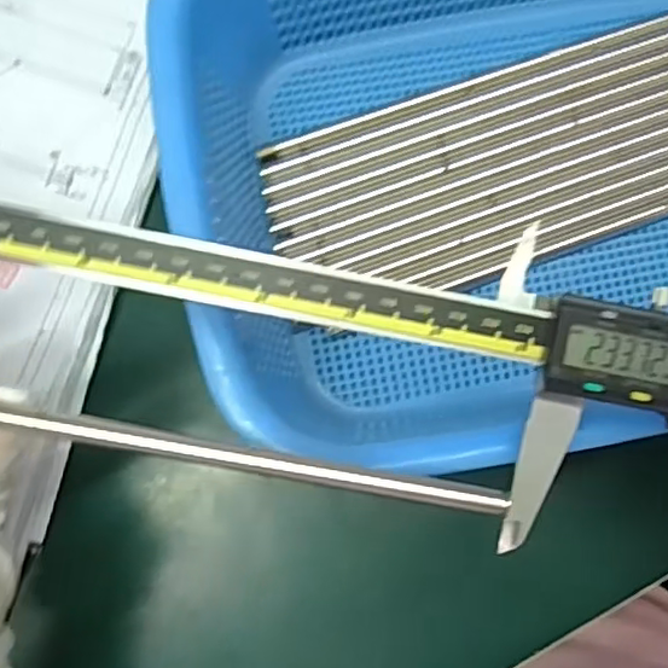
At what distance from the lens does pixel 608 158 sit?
0.304 metres

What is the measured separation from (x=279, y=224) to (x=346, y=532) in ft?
0.468

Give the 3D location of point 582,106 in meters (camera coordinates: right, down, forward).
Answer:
(0.112, -0.099, 0.304)

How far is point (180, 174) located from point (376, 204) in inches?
3.59

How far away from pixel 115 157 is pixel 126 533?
0.523ft

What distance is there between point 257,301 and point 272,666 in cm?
19.0

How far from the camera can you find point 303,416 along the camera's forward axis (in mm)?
292

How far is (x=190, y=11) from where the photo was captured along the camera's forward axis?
0.262 meters

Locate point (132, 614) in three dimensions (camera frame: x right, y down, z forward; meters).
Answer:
(-0.082, 0.120, 0.317)

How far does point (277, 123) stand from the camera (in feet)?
1.069

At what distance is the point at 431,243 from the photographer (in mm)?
305

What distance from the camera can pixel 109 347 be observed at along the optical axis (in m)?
0.322

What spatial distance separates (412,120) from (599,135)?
8.3cm

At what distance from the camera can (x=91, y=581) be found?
314mm

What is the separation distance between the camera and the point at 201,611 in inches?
12.71

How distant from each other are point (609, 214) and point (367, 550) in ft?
0.615

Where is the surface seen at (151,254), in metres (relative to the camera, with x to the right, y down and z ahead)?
(-0.049, -0.022, 0.217)

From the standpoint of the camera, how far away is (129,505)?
32.2cm
